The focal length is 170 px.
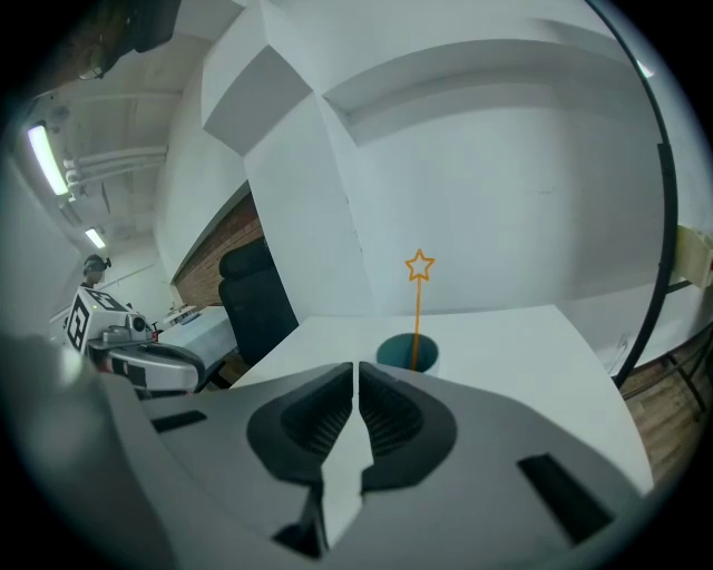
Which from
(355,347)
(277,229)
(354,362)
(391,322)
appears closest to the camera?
(354,362)

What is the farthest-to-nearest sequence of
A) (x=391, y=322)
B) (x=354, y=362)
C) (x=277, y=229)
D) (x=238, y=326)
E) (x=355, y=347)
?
1. (x=238, y=326)
2. (x=277, y=229)
3. (x=391, y=322)
4. (x=355, y=347)
5. (x=354, y=362)

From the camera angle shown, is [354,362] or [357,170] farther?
[357,170]

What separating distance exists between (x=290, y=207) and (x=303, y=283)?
0.883ft

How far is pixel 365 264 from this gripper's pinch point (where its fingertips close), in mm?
379

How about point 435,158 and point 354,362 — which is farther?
point 435,158

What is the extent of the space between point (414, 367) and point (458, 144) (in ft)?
1.954

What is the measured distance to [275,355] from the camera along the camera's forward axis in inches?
17.66

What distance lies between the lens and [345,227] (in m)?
0.447

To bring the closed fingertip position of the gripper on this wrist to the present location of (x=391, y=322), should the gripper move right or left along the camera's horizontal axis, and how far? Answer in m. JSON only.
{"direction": "right", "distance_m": 0.106}

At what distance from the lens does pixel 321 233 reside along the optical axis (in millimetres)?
487

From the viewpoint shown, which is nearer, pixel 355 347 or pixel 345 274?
pixel 355 347

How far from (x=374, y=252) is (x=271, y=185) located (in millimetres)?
428

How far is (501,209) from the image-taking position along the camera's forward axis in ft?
1.270

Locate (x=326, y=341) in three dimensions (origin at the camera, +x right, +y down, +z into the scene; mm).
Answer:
(-84, 163, 461)

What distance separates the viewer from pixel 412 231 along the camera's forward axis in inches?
21.00

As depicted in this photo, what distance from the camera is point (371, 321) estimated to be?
503 mm

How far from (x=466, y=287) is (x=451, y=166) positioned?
39.7cm

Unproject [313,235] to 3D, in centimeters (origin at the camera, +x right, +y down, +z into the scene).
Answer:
(-13.3, -15.1, 50.3)

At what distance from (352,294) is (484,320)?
14.63 inches

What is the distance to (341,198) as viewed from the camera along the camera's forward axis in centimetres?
41.9

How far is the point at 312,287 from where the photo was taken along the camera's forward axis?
0.593 m

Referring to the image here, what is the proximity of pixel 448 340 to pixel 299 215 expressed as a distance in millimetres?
539

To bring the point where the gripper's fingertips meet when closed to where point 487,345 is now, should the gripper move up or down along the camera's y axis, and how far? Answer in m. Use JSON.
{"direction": "down", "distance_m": 0.071}

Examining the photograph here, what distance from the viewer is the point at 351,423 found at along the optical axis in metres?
0.225

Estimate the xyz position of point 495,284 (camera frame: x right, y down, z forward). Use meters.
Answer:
(0.470, 0.002, 0.477)

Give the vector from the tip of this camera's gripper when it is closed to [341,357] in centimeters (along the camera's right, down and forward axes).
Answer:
(-2.9, 12.5, 27.9)
